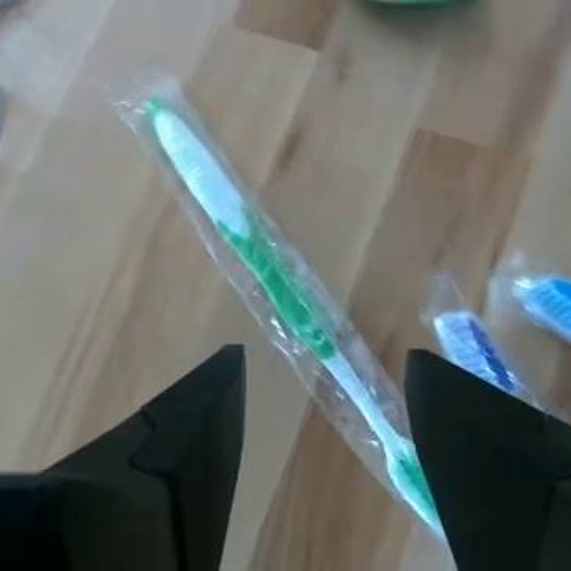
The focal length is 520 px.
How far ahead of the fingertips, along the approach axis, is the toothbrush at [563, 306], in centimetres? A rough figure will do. 5 centimeters.
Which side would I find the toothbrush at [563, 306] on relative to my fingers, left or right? Right.
